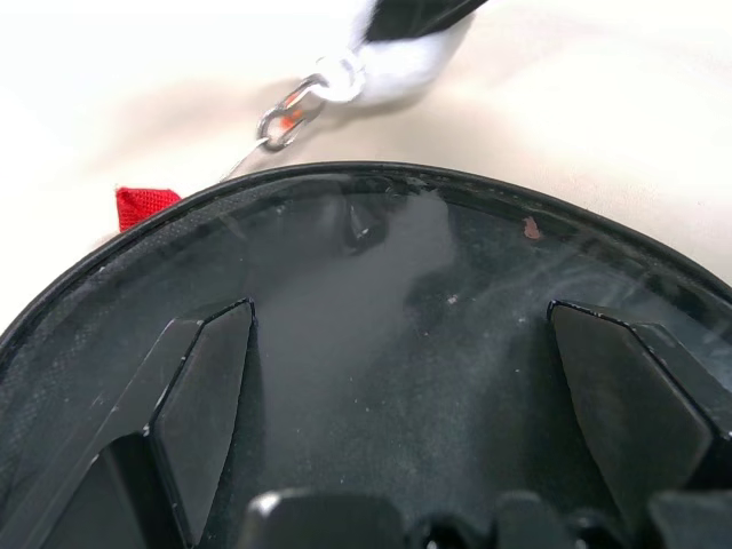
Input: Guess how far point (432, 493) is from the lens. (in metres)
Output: It's 0.086 m away.
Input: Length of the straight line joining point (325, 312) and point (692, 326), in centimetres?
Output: Close to 8.5 cm.
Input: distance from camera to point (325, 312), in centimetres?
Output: Point (325, 312) sits about 11.1 cm away.
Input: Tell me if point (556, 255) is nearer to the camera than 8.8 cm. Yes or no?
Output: no
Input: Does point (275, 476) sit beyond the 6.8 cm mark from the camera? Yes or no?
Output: yes
